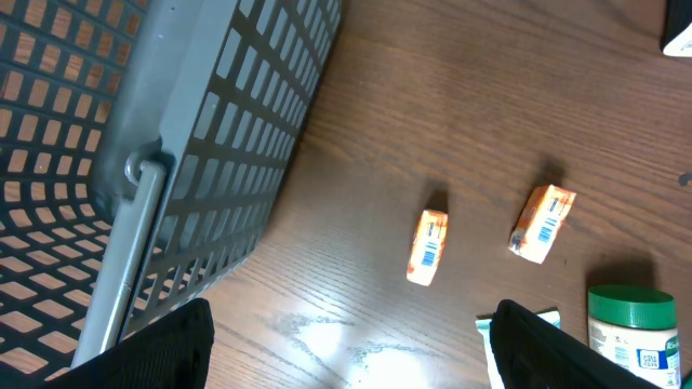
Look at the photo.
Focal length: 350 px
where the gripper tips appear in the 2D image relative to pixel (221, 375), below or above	above
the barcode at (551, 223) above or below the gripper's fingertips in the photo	above
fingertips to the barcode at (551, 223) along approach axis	21.7 cm
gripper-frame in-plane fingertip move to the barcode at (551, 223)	19.4 cm to the right; 9.9 cm down
